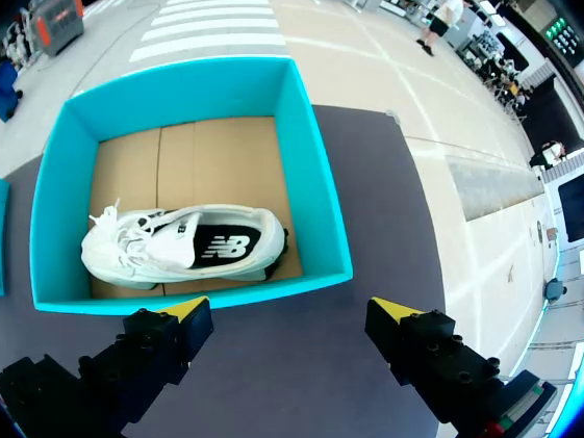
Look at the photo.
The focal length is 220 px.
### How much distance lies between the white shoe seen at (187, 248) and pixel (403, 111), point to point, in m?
Approximately 2.106 m

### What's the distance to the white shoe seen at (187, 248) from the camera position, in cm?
Approximately 18.8 cm

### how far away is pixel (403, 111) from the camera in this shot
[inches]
Approximately 65.2 in

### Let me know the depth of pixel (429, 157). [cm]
Approximately 158.7 cm

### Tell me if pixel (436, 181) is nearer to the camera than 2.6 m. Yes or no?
Yes

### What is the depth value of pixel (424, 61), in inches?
Approximately 88.3 in

